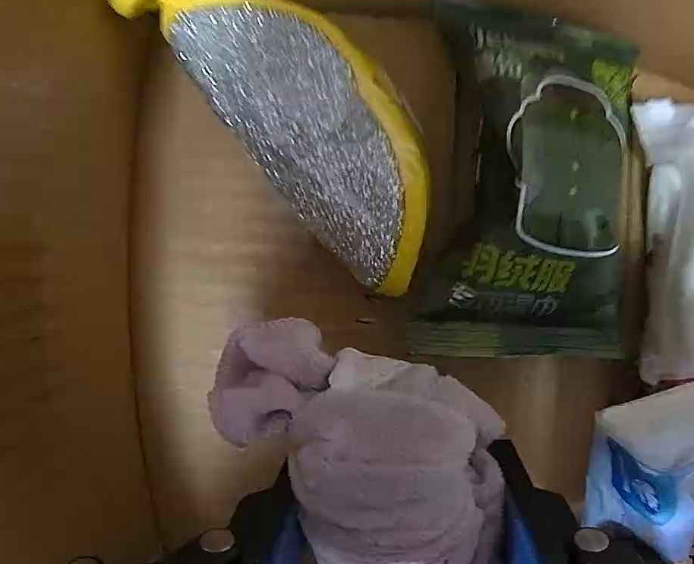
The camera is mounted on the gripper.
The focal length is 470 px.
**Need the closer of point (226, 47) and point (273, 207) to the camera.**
point (226, 47)

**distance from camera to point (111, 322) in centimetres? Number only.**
14.7

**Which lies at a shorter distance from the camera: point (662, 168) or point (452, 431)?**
point (452, 431)

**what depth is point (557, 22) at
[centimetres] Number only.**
13.7

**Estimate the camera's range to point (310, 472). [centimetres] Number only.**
8.2

